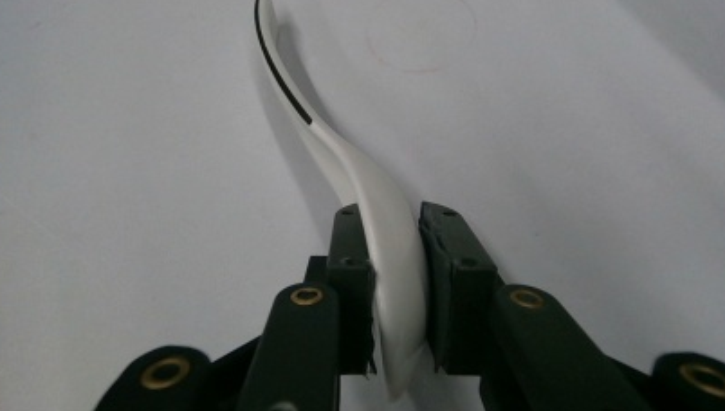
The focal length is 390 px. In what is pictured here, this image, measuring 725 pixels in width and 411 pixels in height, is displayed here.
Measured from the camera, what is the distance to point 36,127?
0.479ft

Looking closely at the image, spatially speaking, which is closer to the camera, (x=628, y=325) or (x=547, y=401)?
(x=547, y=401)

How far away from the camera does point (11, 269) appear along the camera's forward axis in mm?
125

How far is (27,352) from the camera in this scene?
114 millimetres

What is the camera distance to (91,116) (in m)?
0.145

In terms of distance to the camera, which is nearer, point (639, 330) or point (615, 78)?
point (639, 330)

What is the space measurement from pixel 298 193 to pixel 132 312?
6.1 cm

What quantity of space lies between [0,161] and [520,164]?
0.183 m

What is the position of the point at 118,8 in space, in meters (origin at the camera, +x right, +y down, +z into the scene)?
(-0.105, -0.085, 0.165)

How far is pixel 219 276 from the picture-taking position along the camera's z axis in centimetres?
11.6

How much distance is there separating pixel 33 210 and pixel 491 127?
0.156 metres

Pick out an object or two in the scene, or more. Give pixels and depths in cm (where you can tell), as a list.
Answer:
- spoon (395, 260)
- table (107, 170): 13.5 cm

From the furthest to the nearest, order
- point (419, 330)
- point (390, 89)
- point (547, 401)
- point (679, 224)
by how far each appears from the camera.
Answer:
1. point (390, 89)
2. point (679, 224)
3. point (419, 330)
4. point (547, 401)

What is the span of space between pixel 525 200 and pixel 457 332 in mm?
56

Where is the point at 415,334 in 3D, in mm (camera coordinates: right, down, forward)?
(11, 26, 78)

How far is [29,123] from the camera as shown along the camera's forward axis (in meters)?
0.147

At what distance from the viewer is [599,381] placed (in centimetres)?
4.9

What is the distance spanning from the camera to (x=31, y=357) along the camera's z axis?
11.3 centimetres
